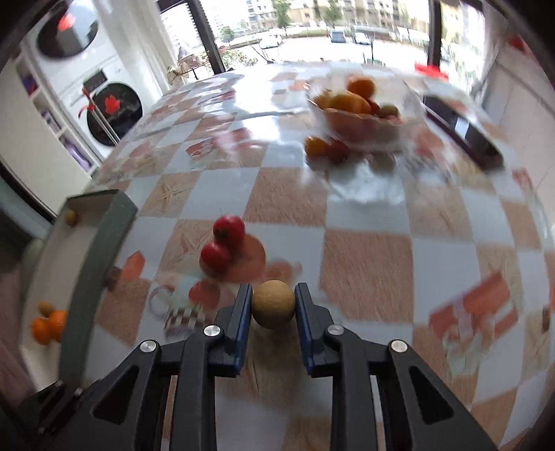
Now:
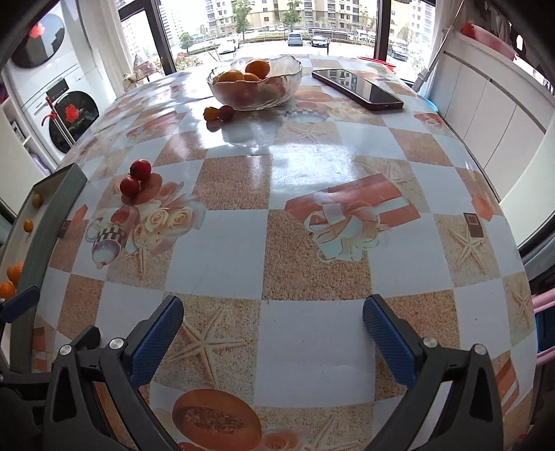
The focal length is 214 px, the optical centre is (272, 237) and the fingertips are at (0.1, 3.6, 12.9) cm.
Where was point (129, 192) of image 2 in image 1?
[216, 264]
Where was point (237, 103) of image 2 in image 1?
[344, 136]
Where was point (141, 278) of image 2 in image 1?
[255, 395]
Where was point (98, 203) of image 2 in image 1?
[162, 259]
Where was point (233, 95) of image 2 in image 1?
[343, 127]
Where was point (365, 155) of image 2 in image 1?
[489, 246]
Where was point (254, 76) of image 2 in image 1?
[366, 102]
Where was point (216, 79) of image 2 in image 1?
[323, 102]
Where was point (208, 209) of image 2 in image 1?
[346, 318]
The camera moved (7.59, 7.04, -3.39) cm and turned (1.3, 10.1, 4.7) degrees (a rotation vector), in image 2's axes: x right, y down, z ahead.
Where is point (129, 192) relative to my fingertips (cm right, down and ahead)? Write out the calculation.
Same point in image 1: (216, 264)
Lens distortion: too large to triangulate
Depth by eye ≈ 16.7 cm
Right of the camera ≈ -13.6 cm
Down from the camera ≈ -4.3 cm
From the fingertips = (right, down, depth) − fingertips = (-13.6, -4.3, 16.7) − (0.1, 3.6, 12.9) = (-13.7, -7.9, 3.8) cm
Between the fingers? no
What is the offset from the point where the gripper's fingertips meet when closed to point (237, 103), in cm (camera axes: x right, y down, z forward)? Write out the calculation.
Same point in image 1: (344, 136)
Lens distortion: too large to triangulate
Depth by eye ≈ 21.4 cm
Right of the camera ≈ -4.2 cm
Down from the camera ≈ -15.8 cm
From the fingertips = (right, down, depth) − fingertips = (-4.2, -15.8, 21.4) − (0.1, 3.6, 12.9) = (-4.3, -19.4, 8.5) cm
Between the fingers? no
